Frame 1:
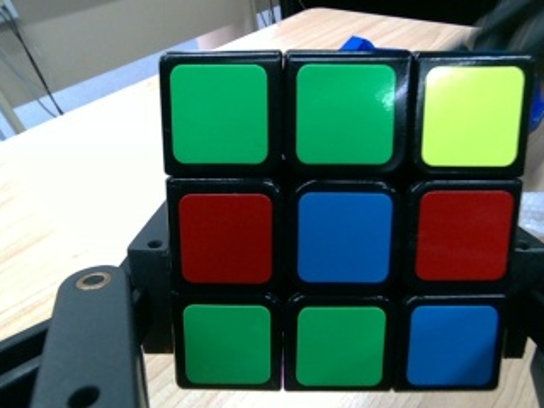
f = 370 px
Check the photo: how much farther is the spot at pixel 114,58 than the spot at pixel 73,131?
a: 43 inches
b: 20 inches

a

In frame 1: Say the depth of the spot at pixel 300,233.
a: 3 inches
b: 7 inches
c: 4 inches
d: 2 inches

a

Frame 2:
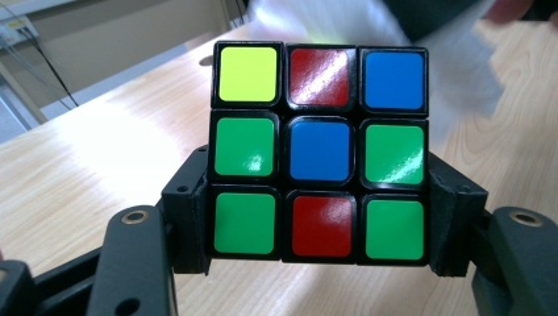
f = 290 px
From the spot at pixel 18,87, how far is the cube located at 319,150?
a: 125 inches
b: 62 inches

b

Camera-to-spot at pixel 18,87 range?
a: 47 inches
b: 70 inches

a

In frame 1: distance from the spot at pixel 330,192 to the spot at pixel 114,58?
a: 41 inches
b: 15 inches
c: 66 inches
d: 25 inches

c

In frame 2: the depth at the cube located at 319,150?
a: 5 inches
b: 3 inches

b

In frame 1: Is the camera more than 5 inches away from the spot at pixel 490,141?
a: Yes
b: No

b

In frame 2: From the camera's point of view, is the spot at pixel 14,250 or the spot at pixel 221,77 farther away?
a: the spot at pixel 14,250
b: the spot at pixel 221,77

a

